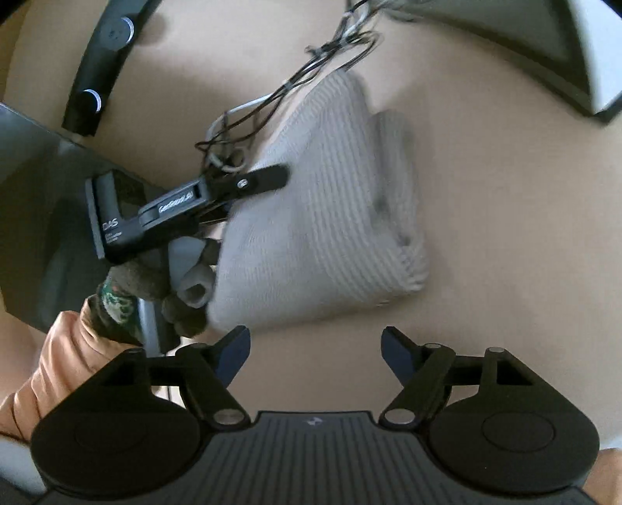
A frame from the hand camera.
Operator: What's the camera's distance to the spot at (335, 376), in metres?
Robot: 0.182
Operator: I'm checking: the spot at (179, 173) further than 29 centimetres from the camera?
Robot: yes
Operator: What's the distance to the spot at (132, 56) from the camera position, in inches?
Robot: 12.3
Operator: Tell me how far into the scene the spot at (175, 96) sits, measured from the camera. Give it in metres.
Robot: 0.395
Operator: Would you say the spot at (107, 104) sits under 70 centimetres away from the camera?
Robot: yes
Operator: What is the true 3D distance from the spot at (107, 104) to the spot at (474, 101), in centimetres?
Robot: 55.8
